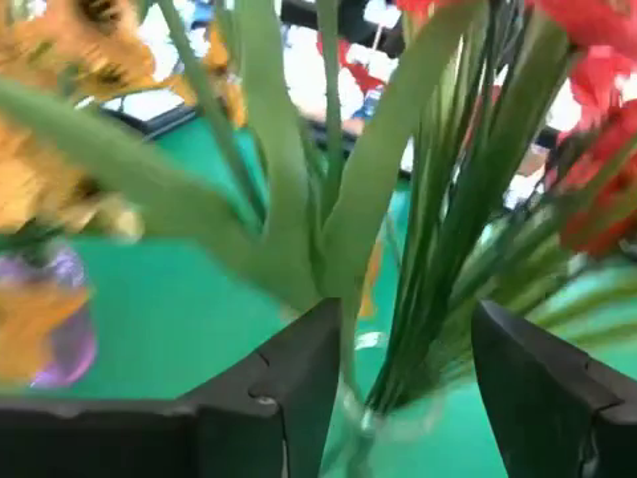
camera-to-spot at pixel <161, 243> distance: 42.0 centimeters
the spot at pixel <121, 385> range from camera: 29.8 centimeters
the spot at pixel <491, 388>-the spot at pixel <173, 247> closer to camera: the spot at pixel <491, 388>
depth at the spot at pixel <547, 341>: 7.5 centimeters
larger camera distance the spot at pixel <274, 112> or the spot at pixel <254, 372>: the spot at pixel <274, 112>
